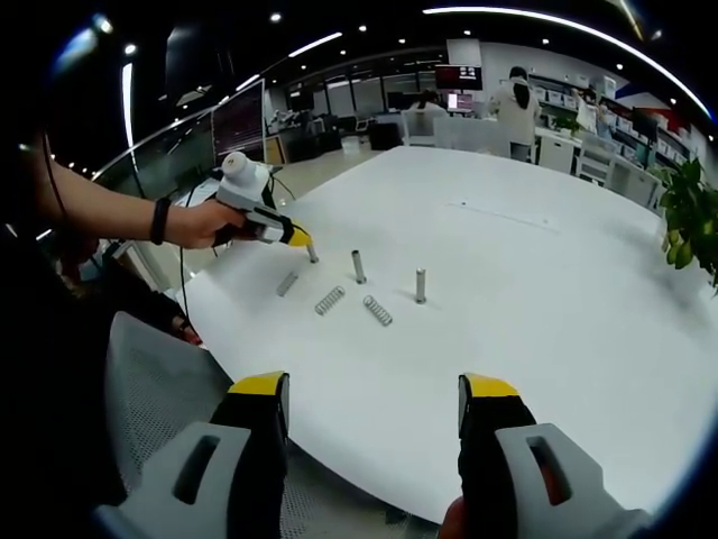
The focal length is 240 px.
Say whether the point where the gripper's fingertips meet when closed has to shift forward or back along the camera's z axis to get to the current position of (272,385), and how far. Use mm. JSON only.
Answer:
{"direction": "back", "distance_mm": 39}

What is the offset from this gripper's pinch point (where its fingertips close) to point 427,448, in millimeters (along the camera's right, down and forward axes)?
(56, 112, 61)

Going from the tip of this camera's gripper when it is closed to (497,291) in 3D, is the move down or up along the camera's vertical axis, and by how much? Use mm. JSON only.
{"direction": "up", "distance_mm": 37}

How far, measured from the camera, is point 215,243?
314 millimetres

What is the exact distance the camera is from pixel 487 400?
0.245 feet

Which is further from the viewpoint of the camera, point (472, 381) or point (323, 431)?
point (323, 431)

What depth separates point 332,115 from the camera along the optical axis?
4.59 meters

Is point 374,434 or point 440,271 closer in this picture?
point 374,434

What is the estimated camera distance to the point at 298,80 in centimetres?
419.0

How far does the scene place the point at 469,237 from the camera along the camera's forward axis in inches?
17.08

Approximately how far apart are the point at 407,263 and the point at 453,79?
3.39m

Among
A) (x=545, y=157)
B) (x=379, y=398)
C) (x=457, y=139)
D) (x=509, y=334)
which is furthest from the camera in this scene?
(x=545, y=157)

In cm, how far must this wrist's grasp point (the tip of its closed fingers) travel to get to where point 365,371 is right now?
15.1

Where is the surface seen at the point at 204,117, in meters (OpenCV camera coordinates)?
(-3.894, -3.756, 3.709)

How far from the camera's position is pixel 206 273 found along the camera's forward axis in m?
0.48

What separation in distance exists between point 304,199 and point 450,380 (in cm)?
66.0

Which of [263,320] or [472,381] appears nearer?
[472,381]

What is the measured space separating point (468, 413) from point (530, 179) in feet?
2.92

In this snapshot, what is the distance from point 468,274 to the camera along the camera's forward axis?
36.1cm

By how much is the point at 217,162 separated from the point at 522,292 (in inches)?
36.69

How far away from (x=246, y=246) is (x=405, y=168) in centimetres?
60.5

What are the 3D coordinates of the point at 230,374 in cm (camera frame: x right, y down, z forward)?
(-19.8, 14.3, 27.9)

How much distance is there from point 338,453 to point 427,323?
0.20m

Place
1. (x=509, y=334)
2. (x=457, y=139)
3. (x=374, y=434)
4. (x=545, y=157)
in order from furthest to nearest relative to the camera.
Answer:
1. (x=545, y=157)
2. (x=457, y=139)
3. (x=509, y=334)
4. (x=374, y=434)

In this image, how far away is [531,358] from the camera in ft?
0.76

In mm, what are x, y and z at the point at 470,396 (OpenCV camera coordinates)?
(41, 49, 80)

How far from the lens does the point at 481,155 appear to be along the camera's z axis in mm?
898
